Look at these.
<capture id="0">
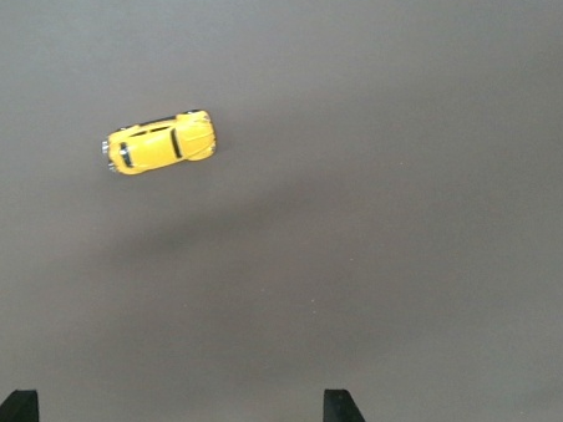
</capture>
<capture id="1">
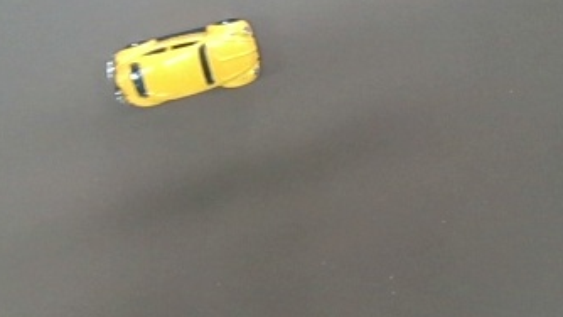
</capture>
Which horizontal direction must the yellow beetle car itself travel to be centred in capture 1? Right
